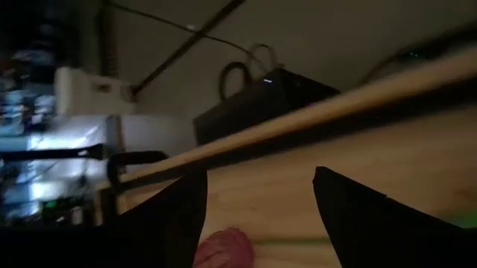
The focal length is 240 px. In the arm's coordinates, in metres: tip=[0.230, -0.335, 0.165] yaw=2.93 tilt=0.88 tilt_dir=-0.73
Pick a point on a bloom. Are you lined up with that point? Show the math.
Bloom: at (222, 250)
Spot straight below the gripper: (381, 159)
Error right in the image ~ -0.177 m
Error up in the image ~ -0.128 m
Image right, in the arm's axes = (cos(yaw), sin(yaw)) = (cos(2.93), sin(2.93)) = (-0.978, 0.210)
Image up, in the arm's axes = (-sin(yaw), cos(yaw)) = (-0.210, -0.978)
Move = error right * image right + error up * image up = -0.177 * (-0.978, 0.210) + (-0.128) * (-0.210, -0.978) = (0.200, 0.088) m
New position = tip + move = (0.230, -0.335) + (0.200, 0.088) = (0.430, -0.247) m
Length of the move = sqrt(0.200**2 + 0.088**2) = 0.219 m
Lined up (within 0.02 m)? 0.219 >= 0.02, so no
